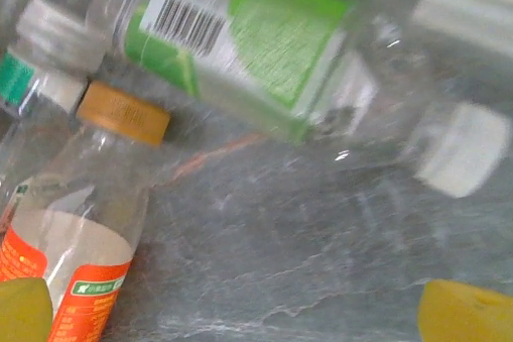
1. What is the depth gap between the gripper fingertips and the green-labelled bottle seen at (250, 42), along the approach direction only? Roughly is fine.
7 cm
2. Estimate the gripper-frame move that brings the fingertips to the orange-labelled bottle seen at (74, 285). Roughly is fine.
7 cm left, then 5 cm down, then 6 cm forward
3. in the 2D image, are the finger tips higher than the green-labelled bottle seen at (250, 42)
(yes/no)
no
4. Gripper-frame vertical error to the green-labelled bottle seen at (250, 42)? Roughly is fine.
5 cm up
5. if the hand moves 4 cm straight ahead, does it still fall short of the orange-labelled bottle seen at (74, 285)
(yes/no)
yes
